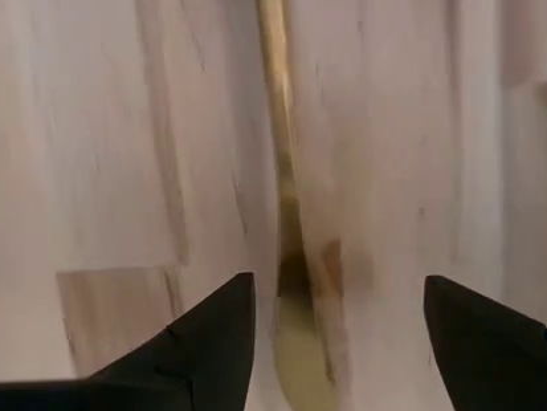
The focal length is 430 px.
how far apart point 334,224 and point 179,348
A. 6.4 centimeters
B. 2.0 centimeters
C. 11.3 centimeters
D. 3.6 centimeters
A
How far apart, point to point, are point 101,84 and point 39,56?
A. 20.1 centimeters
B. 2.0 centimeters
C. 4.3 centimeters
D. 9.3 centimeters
B
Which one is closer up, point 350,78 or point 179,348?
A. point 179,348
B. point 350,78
A
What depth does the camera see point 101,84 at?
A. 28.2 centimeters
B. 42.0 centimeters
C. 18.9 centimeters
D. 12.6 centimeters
D
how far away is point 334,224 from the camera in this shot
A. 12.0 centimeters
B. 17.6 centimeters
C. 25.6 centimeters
A
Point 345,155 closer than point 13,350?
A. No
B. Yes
B
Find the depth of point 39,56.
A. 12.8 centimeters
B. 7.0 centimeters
A
